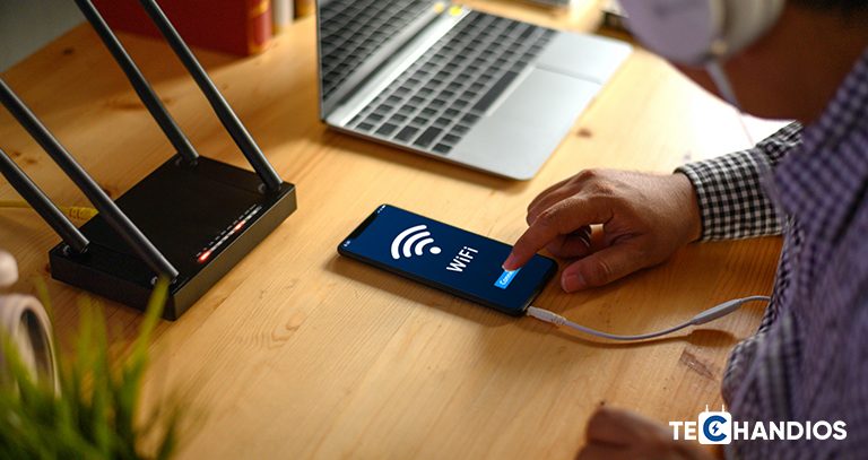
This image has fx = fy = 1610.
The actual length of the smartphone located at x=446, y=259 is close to 14 cm.
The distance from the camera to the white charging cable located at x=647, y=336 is 106 cm.
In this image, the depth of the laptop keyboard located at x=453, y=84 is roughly 131 cm.
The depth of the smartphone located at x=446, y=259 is 111 cm.
